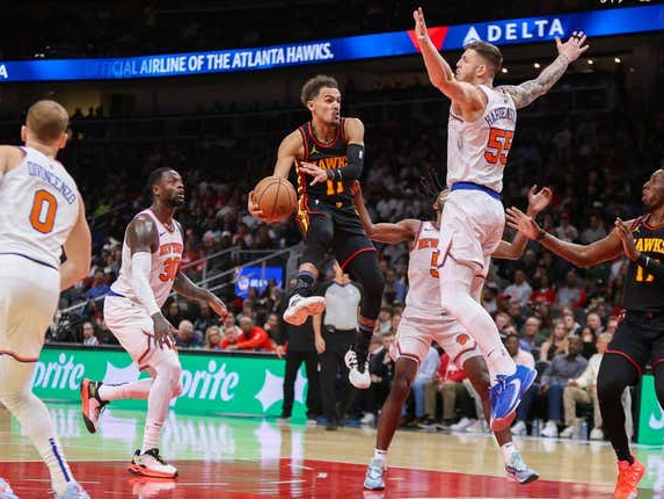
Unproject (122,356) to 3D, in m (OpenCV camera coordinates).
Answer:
(-3.33, 1.70, 17.27)

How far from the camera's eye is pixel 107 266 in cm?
2403

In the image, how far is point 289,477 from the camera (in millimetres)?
8342

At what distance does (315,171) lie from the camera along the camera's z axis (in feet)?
25.1

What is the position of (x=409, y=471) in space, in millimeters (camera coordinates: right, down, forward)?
(662, 1892, 9225)

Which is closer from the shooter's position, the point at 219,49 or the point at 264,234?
the point at 264,234

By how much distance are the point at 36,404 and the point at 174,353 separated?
2.70 metres

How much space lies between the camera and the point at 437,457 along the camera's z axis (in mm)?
10767

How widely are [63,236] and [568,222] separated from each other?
568 inches

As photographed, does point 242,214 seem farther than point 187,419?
Yes

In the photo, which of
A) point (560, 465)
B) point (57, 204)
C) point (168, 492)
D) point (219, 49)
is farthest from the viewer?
point (219, 49)

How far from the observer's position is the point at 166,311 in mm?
19938

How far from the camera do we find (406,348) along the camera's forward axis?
27.5 ft

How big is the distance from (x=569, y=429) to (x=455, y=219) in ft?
25.5

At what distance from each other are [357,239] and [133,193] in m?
21.3

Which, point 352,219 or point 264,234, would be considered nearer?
point 352,219

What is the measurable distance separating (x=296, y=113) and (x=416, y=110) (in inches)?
148

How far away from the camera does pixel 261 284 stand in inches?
860

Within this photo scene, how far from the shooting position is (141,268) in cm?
823

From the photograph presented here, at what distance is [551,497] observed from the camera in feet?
24.9

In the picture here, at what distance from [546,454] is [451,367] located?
324 cm

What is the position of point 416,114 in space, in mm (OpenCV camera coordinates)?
(1999, -3191, 25567)

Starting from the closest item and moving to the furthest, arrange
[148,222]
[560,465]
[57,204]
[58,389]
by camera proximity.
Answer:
[57,204], [148,222], [560,465], [58,389]
